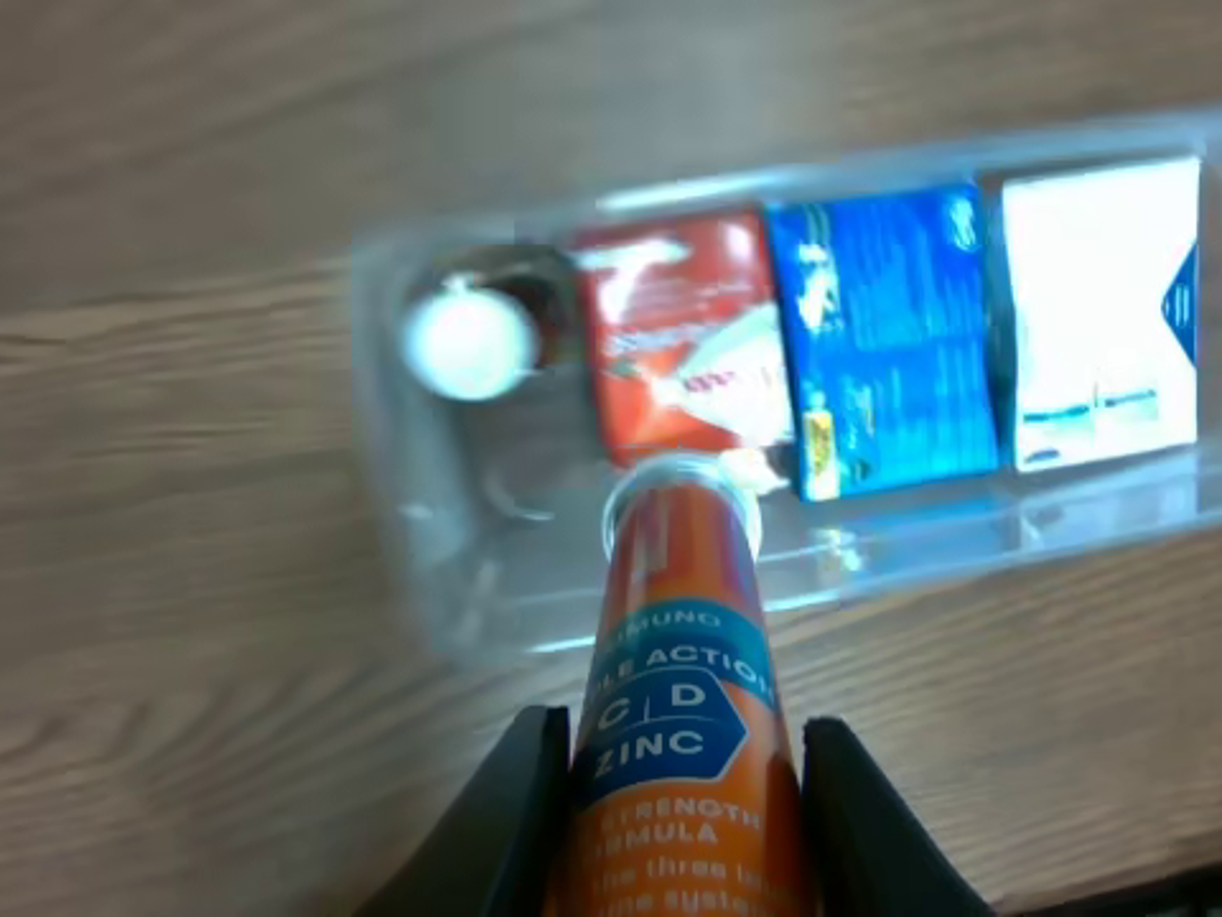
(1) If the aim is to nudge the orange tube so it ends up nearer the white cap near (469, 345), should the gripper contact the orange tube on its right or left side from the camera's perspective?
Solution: right
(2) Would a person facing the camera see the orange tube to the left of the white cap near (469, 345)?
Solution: yes
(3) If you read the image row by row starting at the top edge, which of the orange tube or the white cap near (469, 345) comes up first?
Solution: the white cap
